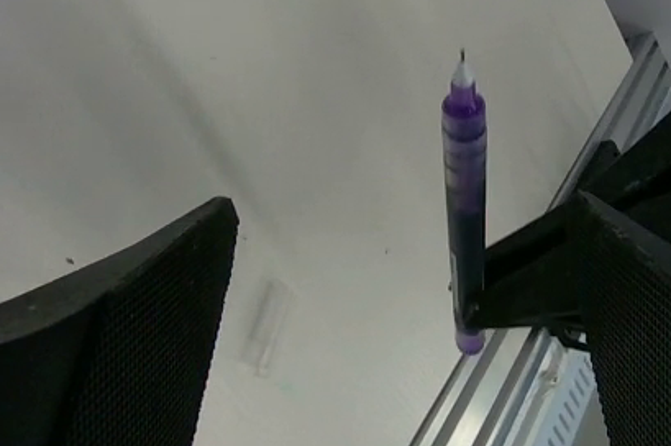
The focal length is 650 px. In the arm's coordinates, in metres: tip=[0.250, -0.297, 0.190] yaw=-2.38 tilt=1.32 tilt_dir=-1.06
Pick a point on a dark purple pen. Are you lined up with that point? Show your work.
Dark purple pen: at (465, 135)
Spot straight below the gripper: (108, 274)
Offset right in the image ≈ 0.002 m
Offset up in the image ≈ 0.013 m
Image right, in the arm's axes = (cos(yaw), sin(yaw)) = (cos(-2.38), sin(-2.38)) = (-0.724, -0.690)
Image up, in the arm's axes = (-sin(yaw), cos(yaw)) = (0.690, -0.724)
Move = offset right · image right + offset up · image up = 0.002 · (-0.724, -0.690) + 0.013 · (0.690, -0.724) = (0.008, -0.011) m
Target = tip + move = (0.250, -0.297) + (0.008, -0.011) = (0.258, -0.308) m
Length of the move = √(0.008² + (-0.011)²) = 0.014 m
Lined up (within 0.02 m)? 0.014 < 0.02, so yes
